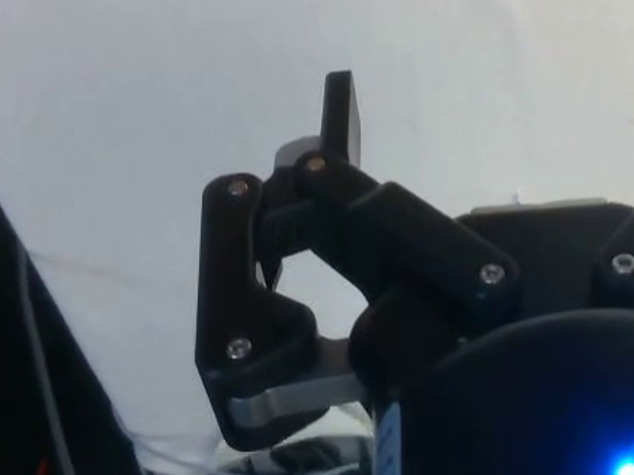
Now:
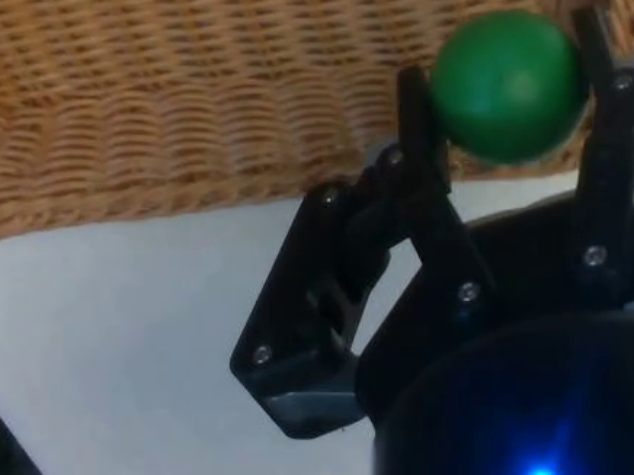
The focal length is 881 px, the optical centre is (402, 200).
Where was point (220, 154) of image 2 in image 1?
out of view
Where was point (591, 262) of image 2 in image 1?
moved
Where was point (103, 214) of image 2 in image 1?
out of view
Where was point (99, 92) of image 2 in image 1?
out of view
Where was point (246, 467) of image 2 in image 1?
out of view
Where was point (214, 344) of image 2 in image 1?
out of view
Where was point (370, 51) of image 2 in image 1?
out of view
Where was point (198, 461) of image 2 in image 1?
out of view
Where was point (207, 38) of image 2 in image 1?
out of view
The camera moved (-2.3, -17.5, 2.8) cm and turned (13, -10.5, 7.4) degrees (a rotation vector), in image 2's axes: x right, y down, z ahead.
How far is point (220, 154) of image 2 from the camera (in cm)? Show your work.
Match in image 1: out of view, so can't triangulate
Depth: about 33.5 cm
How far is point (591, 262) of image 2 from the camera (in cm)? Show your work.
Match in image 1: it moved, so can't triangulate
Depth: about 14.0 cm
